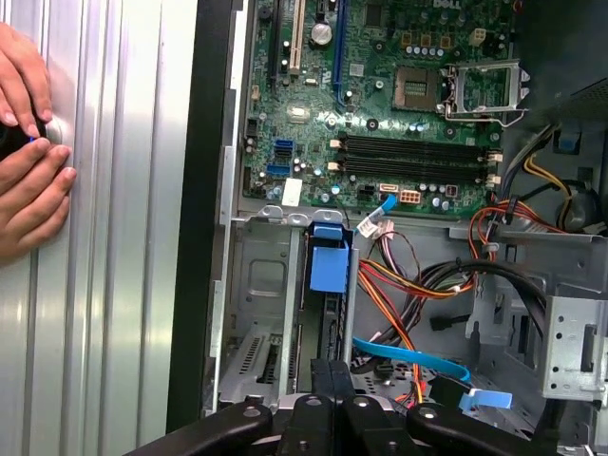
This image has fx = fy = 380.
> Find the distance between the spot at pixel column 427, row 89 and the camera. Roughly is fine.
35 centimeters
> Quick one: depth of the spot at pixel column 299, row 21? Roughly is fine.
35 centimeters
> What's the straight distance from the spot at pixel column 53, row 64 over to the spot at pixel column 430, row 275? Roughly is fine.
42 centimeters
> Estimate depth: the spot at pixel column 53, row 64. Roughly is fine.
38 centimeters
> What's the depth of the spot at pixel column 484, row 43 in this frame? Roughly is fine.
35 centimeters
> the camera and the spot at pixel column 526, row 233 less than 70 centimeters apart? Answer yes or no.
yes
